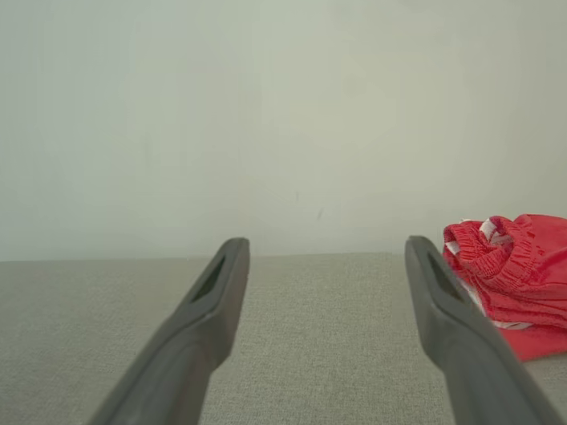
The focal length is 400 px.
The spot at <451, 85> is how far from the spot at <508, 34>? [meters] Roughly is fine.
Roughly 0.09 meters.
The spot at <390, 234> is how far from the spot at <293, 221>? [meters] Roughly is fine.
Roughly 0.16 meters.
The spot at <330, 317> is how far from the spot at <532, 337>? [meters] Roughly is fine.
Roughly 0.17 meters.
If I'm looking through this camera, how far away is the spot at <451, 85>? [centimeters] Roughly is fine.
51 centimeters.
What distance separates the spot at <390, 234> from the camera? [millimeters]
Somewhere near 618 millimeters.
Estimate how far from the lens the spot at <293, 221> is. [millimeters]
648 millimeters, roughly.
